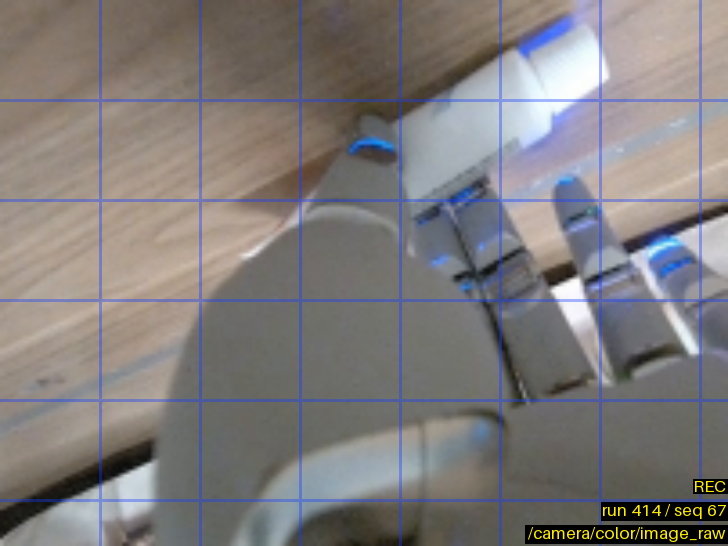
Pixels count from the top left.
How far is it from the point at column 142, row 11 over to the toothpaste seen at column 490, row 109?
About 8.2 centimetres.

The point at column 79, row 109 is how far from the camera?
Somewhere near 12.1 centimetres.

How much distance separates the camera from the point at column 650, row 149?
Maybe 22.5 centimetres.

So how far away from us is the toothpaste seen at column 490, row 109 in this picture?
About 12.9 centimetres.

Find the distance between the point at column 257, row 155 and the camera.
I'd estimate 15.1 centimetres.

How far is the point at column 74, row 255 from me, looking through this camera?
About 17.7 centimetres.

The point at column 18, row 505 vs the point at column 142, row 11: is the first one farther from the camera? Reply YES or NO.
YES

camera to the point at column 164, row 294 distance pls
It's roughly 22.6 centimetres from the lens.

